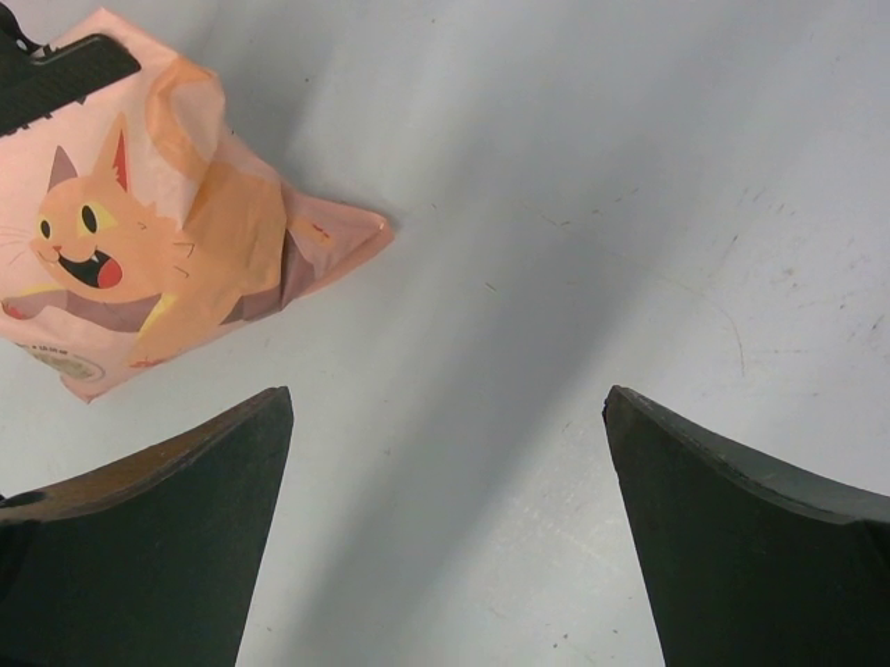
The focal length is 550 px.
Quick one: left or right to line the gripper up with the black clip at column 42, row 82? Left
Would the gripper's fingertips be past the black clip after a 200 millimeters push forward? Yes
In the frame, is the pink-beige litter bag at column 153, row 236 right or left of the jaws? Left
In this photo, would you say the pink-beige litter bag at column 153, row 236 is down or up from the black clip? Down
